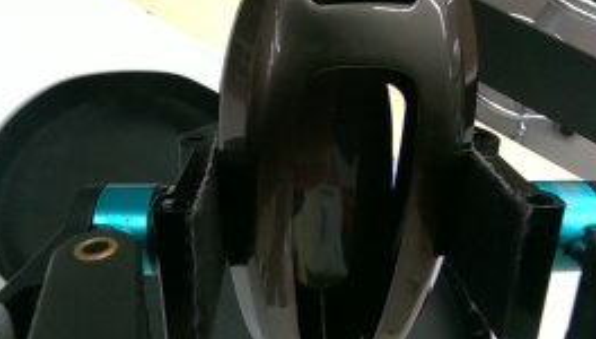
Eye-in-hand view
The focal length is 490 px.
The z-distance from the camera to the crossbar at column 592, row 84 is 140mm.
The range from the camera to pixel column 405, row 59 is 74mm.
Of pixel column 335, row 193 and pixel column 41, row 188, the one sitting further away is pixel column 41, row 188.
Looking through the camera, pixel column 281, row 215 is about 84mm away.
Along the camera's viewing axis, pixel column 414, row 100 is 78mm out.
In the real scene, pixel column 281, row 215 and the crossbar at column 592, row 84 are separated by 108mm, point to point.
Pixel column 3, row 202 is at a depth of 283mm.
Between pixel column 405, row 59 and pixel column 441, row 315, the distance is 244mm.
